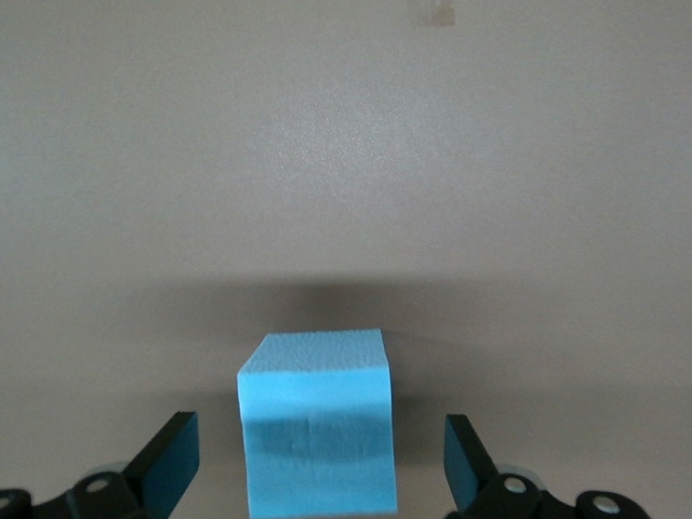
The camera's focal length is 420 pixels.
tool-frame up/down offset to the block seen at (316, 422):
1 centimeter up.
